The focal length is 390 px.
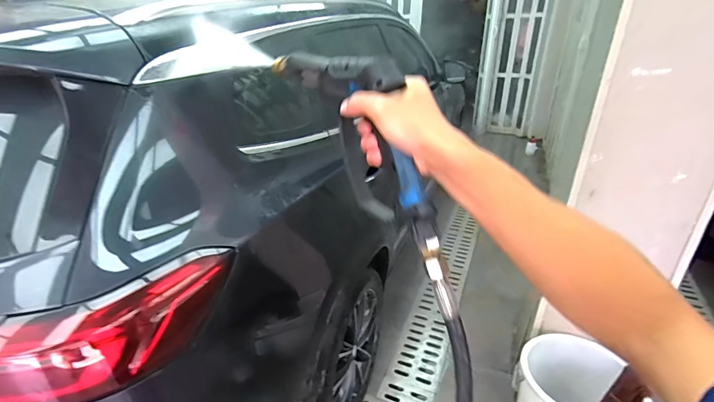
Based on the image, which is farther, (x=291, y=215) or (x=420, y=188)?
(x=291, y=215)

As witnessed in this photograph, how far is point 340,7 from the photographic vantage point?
2106 mm

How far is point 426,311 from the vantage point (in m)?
2.441

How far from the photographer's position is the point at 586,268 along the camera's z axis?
0.343m

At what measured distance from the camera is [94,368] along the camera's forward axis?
2.225ft

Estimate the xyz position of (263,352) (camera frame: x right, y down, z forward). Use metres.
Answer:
(-0.527, 0.842, 2.124)

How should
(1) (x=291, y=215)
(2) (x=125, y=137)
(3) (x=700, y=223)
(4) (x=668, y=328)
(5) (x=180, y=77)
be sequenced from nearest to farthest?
(4) (x=668, y=328) → (2) (x=125, y=137) → (5) (x=180, y=77) → (3) (x=700, y=223) → (1) (x=291, y=215)

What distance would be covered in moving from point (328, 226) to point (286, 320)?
647mm

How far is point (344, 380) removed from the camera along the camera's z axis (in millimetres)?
1545

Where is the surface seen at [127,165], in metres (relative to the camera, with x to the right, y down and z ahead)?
(-0.494, -0.075, 0.793)

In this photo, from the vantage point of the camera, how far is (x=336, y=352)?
136.9 centimetres

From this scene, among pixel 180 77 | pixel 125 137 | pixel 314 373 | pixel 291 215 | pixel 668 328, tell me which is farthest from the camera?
pixel 291 215

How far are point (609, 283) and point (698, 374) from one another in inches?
3.03

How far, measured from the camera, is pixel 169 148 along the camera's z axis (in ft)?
4.730

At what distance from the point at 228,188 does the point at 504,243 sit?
133.4 cm

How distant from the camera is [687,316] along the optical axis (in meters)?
0.317

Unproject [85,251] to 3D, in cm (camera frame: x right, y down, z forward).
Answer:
(-51.4, 9.5, 69.2)

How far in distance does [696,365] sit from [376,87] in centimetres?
33.6

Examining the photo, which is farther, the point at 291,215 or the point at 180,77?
the point at 291,215

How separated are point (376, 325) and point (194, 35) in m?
1.478

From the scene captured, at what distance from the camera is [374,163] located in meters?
0.431

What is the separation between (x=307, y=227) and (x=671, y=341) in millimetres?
1636

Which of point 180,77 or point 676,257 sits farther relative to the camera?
point 676,257
